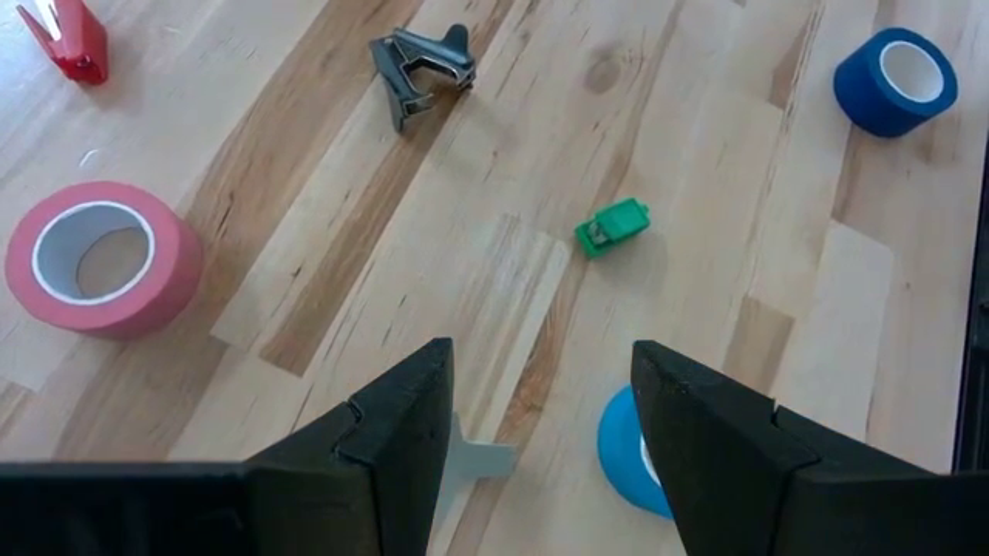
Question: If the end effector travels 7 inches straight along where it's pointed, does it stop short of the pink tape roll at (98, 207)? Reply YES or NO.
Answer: NO

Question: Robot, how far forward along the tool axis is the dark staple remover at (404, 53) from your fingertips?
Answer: Roughly 18.1 centimeters

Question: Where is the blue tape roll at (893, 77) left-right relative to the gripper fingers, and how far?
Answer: Right 23.3 centimeters

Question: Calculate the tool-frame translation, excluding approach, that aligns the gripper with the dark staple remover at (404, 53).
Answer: Left 5.9 centimeters and up 7.9 centimeters

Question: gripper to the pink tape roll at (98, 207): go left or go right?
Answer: Left

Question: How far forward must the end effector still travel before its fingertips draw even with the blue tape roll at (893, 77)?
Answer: Roughly 23.4 centimeters

